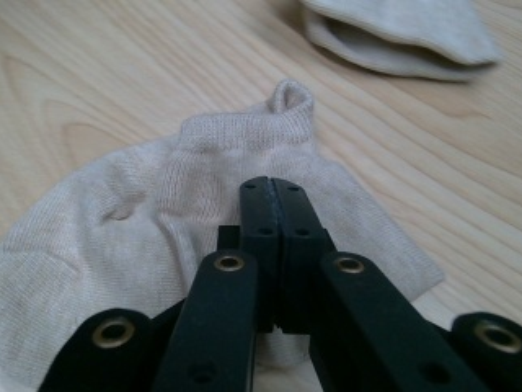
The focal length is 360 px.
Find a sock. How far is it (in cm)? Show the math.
Position in the image: (421, 38)
Endpoints: (310, 40), (491, 40)
Span in the image = 491 − 310 = 181 px
Physical span ≈ 7.5 cm
Distance from the camera = focal length × physical span ÷ span in the image = 360 × 7.5 ÷ 181 = 14.9 cm
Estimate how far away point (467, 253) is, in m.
0.116
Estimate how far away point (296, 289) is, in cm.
7.4
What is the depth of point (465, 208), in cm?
12.5
